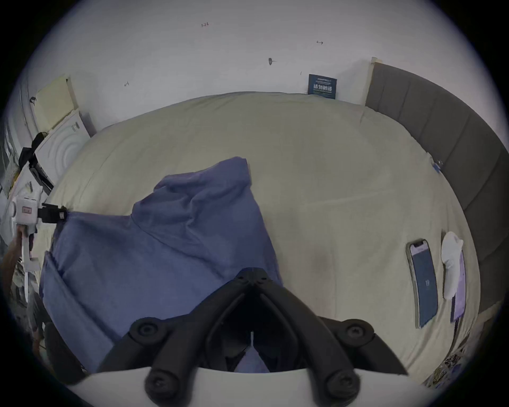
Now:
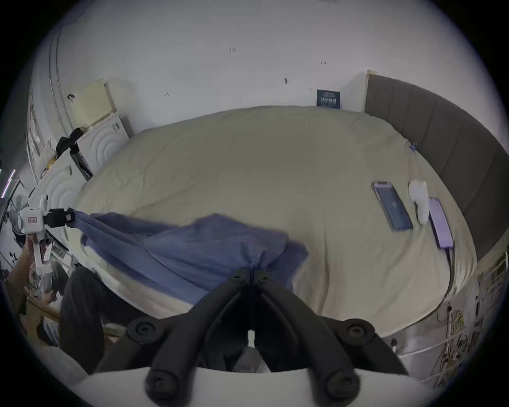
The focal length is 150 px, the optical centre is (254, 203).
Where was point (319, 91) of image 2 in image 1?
[311, 76]
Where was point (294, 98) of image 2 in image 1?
[280, 83]
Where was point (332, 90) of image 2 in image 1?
[328, 76]
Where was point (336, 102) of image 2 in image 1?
[331, 90]
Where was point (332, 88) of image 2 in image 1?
[327, 74]
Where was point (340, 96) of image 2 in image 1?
[337, 84]
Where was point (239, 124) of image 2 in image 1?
[201, 118]
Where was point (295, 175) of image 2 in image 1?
[284, 244]
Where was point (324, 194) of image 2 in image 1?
[338, 292]
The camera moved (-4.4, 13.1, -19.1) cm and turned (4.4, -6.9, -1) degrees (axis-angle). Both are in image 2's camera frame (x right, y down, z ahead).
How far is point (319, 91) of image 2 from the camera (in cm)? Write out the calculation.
In image 1: (311, 76)
Lens distortion: too large to triangulate
Depth by eye ≈ 81.5 cm
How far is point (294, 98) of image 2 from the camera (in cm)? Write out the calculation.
In image 1: (280, 83)
Lens distortion: too large to triangulate
Depth by eye ≈ 89.2 cm
